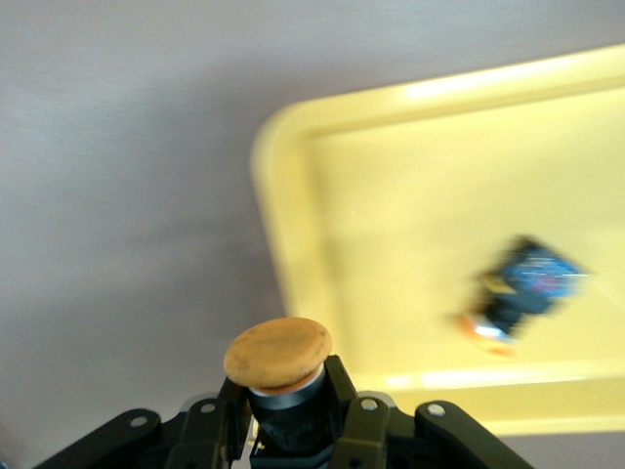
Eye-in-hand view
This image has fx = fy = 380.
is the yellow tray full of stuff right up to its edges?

no, most of the tray is empty.

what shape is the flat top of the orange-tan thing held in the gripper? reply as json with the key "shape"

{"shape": "round"}

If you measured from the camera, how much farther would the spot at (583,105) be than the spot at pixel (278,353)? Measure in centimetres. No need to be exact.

9

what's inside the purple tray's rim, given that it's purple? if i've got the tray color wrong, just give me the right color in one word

yellow

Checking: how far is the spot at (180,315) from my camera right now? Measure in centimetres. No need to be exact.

30

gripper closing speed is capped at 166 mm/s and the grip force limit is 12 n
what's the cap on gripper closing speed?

166 mm/s

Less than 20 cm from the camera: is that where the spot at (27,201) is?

nope

